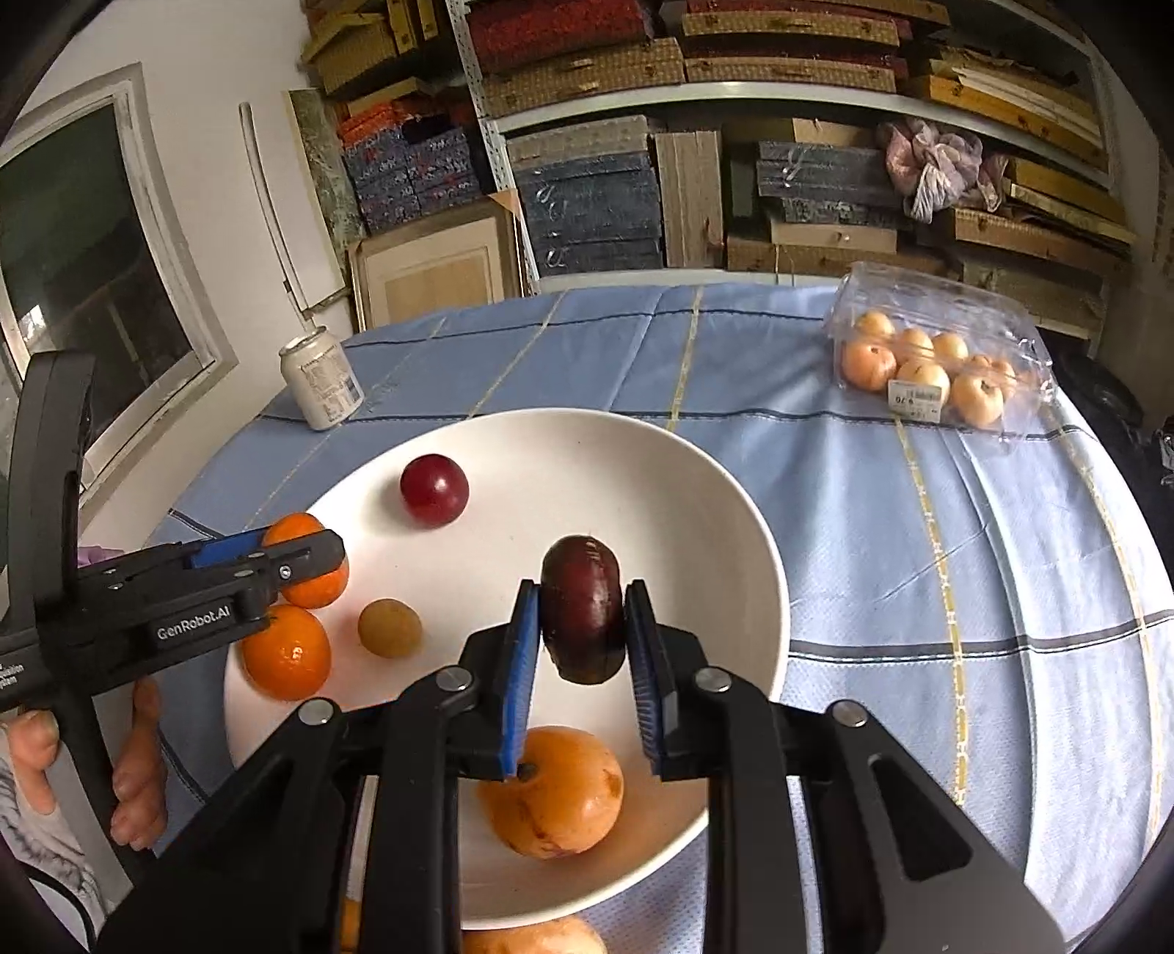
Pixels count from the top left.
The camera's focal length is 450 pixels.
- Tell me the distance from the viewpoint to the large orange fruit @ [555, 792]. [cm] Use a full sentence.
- The z-distance from the camera to the large orange fruit @ [555, 792] is 10.0 centimeters.
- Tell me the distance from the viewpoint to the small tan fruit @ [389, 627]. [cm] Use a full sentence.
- The z-distance from the camera to the small tan fruit @ [389, 627] is 17.5 centimeters.
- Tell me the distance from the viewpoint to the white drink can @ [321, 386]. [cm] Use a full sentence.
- The z-distance from the camera to the white drink can @ [321, 386] is 36.3 centimeters.
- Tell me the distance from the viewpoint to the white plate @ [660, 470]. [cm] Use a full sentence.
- The z-distance from the camera to the white plate @ [660, 470] is 21.9 centimeters.
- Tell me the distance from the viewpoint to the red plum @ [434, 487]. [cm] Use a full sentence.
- The z-distance from the camera to the red plum @ [434, 487] is 22.9 centimeters.
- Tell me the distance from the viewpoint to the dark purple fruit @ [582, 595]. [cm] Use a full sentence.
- The z-distance from the camera to the dark purple fruit @ [582, 595] is 10.5 centimeters.
